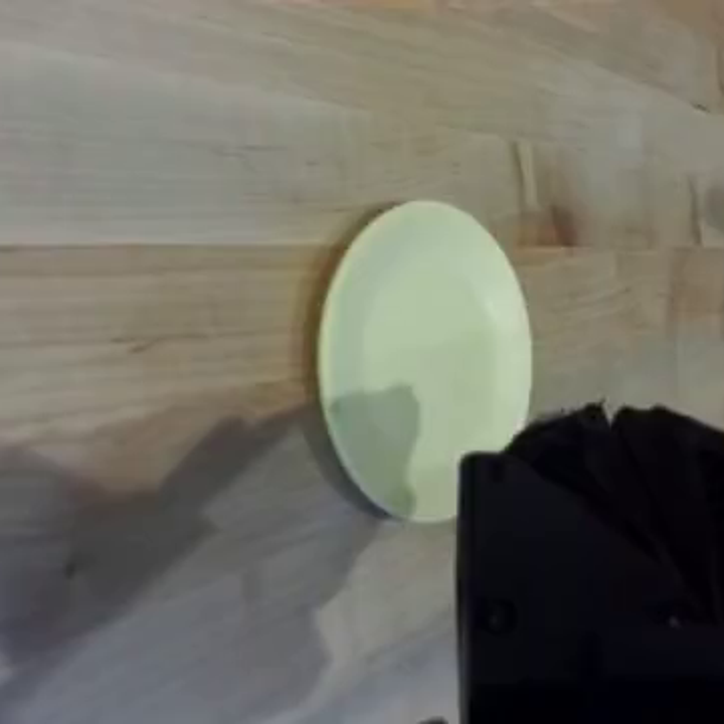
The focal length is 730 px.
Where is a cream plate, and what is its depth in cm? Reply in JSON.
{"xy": [423, 332], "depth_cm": 26.5}
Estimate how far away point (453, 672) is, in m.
0.28
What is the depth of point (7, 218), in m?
0.16
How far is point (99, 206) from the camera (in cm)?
17.9
